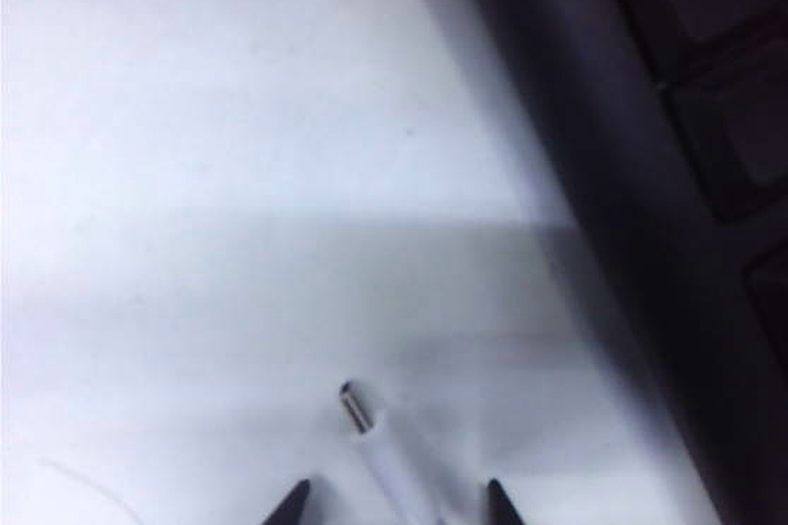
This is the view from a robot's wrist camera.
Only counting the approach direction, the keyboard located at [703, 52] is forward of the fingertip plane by 2.2 centimeters.
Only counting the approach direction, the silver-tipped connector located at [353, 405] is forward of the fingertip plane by 1.0 centimeters.
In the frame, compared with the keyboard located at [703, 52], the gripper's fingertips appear lower.
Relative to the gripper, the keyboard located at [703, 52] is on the right.
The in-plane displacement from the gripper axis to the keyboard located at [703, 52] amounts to 4.0 centimeters right and 5.9 centimeters up.
